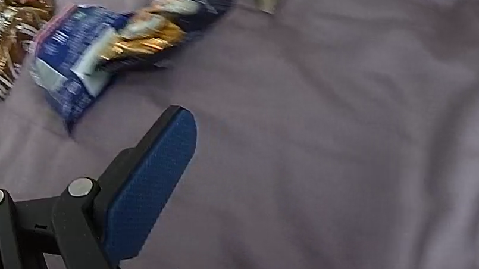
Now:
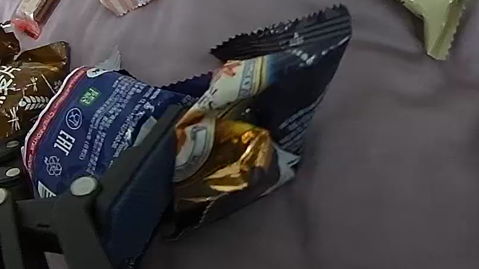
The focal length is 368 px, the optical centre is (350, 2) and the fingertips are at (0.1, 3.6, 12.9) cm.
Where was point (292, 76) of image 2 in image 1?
[199, 14]
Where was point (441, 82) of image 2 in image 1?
[266, 23]
